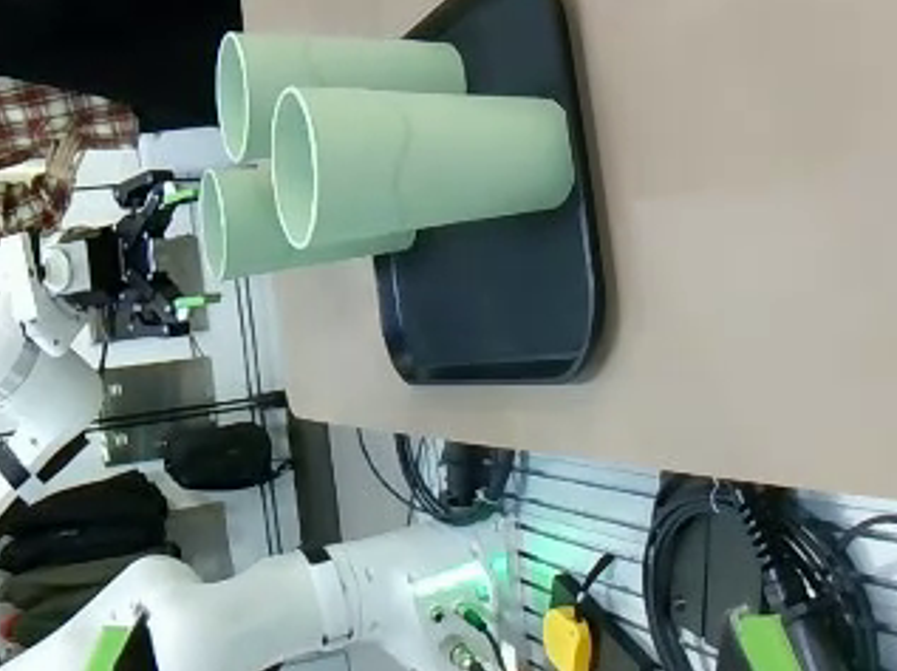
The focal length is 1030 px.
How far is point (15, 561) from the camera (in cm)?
392.0
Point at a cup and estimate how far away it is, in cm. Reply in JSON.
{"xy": [372, 165], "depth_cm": 51.4}
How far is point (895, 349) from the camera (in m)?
0.374
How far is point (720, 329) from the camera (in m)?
0.476
